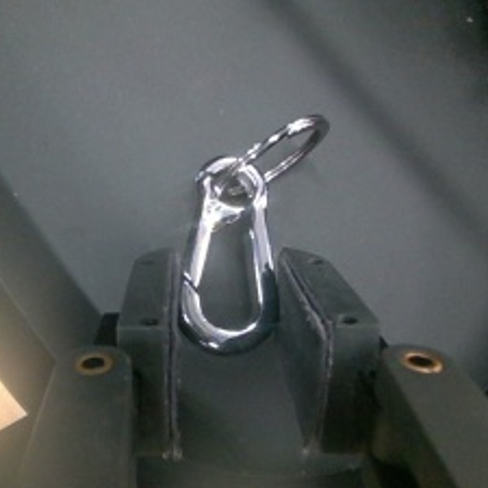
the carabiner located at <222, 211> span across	1.9 centimetres
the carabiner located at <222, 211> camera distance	10.7 centimetres
